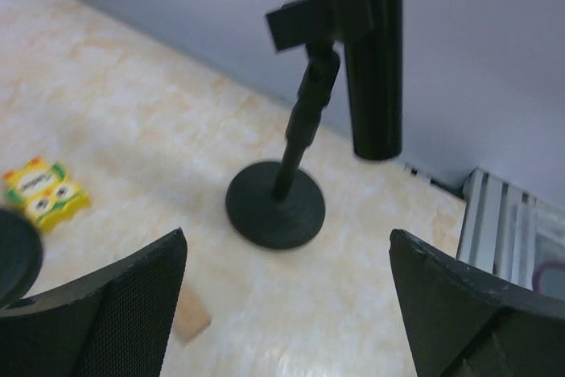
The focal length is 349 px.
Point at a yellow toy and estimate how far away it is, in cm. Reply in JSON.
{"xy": [45, 190], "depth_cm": 32.0}
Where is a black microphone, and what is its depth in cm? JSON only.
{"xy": [376, 80], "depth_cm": 20.8}
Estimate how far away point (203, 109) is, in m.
0.45
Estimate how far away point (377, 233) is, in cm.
39.7
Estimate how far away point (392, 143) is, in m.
0.23
